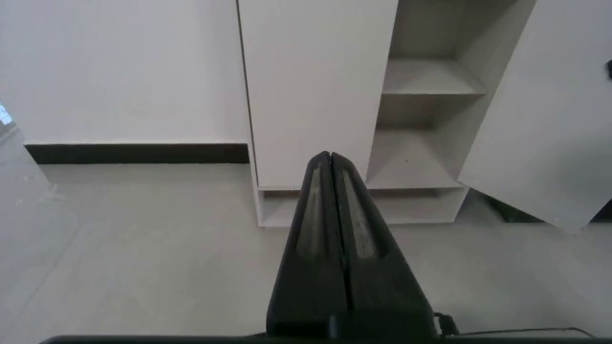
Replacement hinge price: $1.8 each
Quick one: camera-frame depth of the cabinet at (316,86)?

40.6 centimeters

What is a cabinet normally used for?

It is used for storing things on shelves behind doors.

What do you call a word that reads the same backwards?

A palindrome

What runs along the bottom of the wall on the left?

A black baseboard strip

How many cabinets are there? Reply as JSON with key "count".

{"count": 1}

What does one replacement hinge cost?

$1.8

